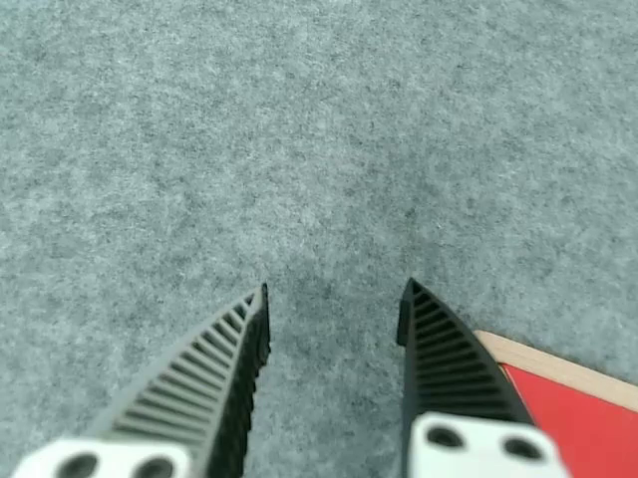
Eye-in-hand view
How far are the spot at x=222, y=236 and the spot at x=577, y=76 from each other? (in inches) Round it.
7

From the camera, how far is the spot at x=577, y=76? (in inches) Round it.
8

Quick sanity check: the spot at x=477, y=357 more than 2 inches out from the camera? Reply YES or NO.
YES

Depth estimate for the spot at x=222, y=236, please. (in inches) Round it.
7

